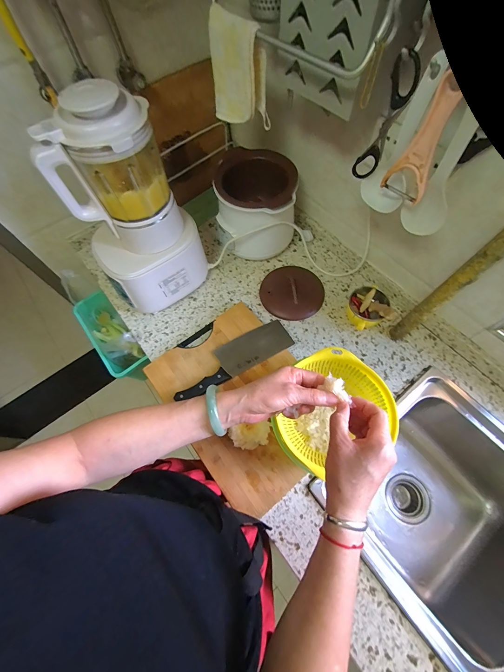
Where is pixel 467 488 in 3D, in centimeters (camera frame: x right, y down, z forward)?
(56.3, 39.7, 70.7)

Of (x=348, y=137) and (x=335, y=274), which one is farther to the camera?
(x=335, y=274)

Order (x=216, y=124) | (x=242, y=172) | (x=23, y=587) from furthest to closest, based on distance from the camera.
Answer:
(x=216, y=124) → (x=242, y=172) → (x=23, y=587)

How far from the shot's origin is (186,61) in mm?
651

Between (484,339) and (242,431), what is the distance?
55.3 centimetres

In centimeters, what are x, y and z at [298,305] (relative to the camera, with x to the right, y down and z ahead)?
(12.0, -7.8, 69.6)

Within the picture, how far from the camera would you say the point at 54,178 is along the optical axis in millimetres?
441

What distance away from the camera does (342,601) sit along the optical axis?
0.261 metres

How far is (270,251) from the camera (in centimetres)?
77.0

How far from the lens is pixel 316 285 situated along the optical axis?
2.373ft

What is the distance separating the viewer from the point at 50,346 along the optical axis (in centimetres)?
205.9

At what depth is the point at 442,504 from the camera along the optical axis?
70.2 centimetres

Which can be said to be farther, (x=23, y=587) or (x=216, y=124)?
(x=216, y=124)

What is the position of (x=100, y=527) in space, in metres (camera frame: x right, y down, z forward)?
(-0.118, 0.150, 0.212)

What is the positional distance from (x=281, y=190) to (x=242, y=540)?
68.0 centimetres

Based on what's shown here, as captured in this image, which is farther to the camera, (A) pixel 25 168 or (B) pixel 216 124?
(B) pixel 216 124

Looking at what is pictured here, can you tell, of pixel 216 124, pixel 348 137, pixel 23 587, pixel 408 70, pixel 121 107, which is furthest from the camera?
pixel 216 124

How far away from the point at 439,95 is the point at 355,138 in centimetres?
29.7

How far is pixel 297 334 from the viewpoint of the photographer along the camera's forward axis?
0.681m

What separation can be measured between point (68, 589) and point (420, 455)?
0.842m

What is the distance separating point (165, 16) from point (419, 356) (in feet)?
3.078

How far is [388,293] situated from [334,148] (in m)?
0.372

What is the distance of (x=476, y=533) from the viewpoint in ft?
2.118
